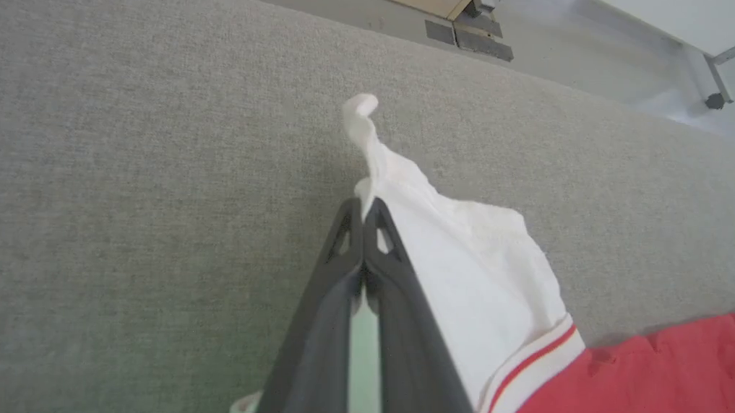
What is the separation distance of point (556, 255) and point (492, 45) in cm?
78.5

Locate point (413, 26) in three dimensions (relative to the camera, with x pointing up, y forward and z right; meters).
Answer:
(0.394, 0.751, 0.100)

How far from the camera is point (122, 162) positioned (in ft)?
0.407

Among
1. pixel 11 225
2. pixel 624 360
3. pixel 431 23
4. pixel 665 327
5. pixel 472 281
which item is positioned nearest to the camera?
pixel 11 225

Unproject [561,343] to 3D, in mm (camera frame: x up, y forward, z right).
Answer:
(-68, 183, 96)

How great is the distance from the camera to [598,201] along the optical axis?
0.238m

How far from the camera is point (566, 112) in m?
0.265

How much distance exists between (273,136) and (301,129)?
0.014m

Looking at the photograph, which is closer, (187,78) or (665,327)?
(187,78)

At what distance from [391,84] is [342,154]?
2.33 inches

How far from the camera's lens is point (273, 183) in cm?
14.6

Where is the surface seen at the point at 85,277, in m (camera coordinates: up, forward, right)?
(-0.023, 0.110, -0.092)

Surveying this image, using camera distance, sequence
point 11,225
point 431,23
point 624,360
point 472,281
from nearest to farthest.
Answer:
point 11,225, point 472,281, point 624,360, point 431,23

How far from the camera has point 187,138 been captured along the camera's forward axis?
0.448ft

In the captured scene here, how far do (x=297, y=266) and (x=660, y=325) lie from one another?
0.230m

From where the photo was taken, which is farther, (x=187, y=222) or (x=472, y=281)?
(x=472, y=281)

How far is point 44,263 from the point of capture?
0.348ft

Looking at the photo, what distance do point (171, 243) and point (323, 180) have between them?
65mm

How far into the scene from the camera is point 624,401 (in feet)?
0.614

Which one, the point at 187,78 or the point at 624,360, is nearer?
the point at 187,78

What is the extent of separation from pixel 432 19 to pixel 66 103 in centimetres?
79.9

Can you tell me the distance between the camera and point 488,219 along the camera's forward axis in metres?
0.190

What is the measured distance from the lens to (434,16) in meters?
0.772
